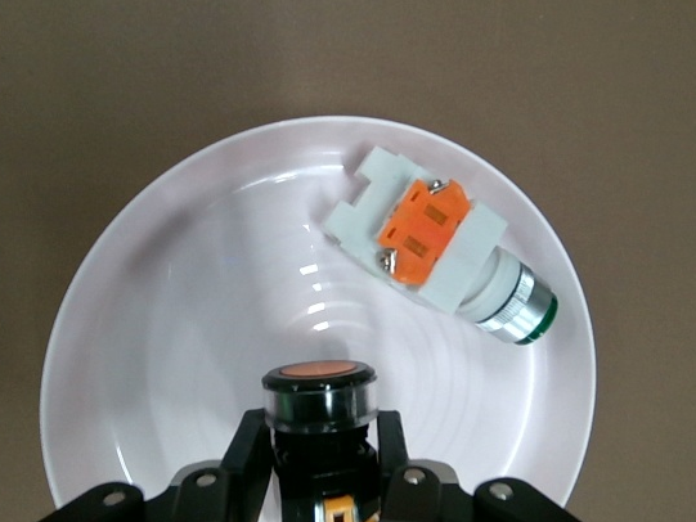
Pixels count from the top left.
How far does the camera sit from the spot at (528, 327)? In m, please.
approximately 0.166 m
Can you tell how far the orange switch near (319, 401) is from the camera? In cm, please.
approximately 13.4 cm
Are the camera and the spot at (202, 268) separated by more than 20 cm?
no
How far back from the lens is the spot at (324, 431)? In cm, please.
approximately 13.3 cm
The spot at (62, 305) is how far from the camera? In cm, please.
approximately 14.7 cm
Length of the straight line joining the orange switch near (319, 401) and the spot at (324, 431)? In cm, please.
approximately 0.8 cm
